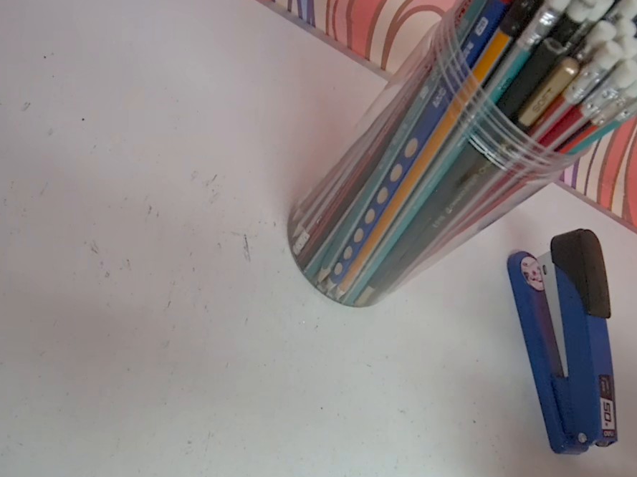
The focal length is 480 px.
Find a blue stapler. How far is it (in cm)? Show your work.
Position in the image: (562, 281)
Endpoints: (551, 245), (598, 445)
Size in the image = √((598 - 551)² + (445 - 245)²) = 205 px
Real size ≈ 13.7 cm
Distance from the camera = focal length · real size / size in the image = 480 · 13.7 / 205 = 32.1 cm
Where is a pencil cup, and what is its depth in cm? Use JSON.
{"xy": [442, 165], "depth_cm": 20.9}
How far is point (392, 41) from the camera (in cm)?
42.4
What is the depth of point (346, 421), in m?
0.27
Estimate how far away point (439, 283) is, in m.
0.35
